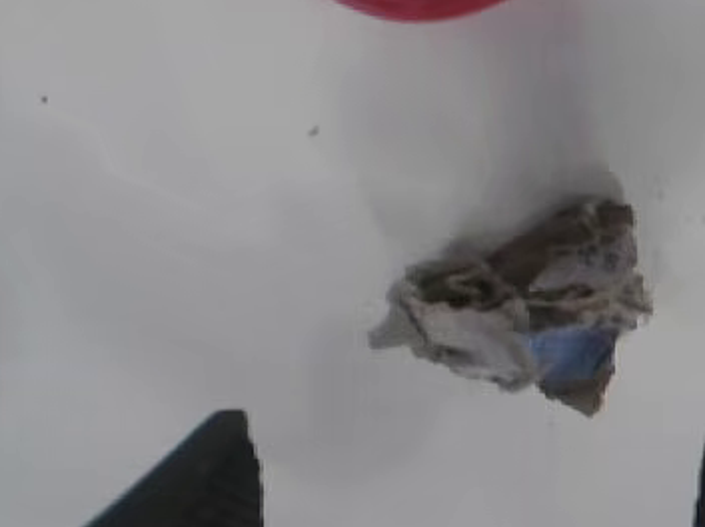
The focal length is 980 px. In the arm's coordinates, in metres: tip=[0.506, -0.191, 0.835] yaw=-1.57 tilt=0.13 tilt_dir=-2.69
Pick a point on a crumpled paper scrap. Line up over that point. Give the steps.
Crumpled paper scrap: at (518, 312)
Spot straight below the gripper: (461, 305)
Error right in the picture: about 0.007 m
Error up in the picture: about 0.005 m
Picture right, in the arm's axes = (cos(yaw), sin(yaw)) = (cos(-1.57), sin(-1.57)) = (0.001, -1.000)
Picture up, in the arm's axes = (-sin(yaw), cos(yaw)) = (1.000, 0.001)
Move = error right * picture right + error up * picture up = 0.007 * (0.001, -1.000) + 0.005 * (1.000, 0.001) = (0.005, -0.007) m
Goal = tip + move = (0.506, -0.191) + (0.005, -0.007) = (0.511, -0.198) m
Length of the move = sqrt(0.005^2 + (-0.007)^2) = 0.009 m
Lined up already (within 0.02 m)? 0.009 < 0.02, so yes
